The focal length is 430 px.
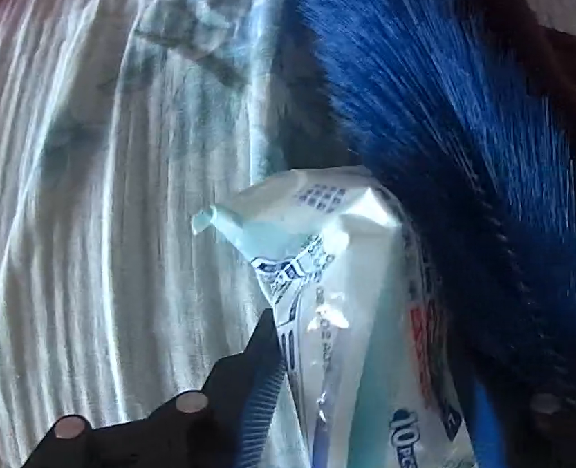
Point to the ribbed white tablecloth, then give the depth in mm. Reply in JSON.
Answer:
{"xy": [19, 195], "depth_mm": 152}

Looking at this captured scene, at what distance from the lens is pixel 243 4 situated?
16.9 centimetres

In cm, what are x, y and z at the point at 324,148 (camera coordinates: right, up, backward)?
(1.2, 3.0, -14.6)

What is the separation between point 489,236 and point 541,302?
2.1 cm

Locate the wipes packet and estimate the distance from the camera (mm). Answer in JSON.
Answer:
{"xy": [364, 334], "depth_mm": 80}

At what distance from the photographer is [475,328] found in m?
0.093

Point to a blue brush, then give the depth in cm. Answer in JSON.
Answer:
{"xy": [433, 105], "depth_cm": 10.0}

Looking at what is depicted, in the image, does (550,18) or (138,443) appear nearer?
(138,443)

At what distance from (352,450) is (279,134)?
107 mm

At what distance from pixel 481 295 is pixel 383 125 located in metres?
0.051

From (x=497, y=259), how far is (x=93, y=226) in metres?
0.133

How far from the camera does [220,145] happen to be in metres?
0.151

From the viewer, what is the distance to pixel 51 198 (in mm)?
149

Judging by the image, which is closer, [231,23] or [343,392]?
[343,392]

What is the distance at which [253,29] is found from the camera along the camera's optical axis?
165 mm

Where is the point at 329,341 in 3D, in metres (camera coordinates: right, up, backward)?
(0.008, -0.021, -0.083)

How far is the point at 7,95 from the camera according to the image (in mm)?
168

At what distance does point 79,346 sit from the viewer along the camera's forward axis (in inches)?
5.31

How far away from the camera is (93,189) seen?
14.9cm

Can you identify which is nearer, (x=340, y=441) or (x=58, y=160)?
(x=340, y=441)
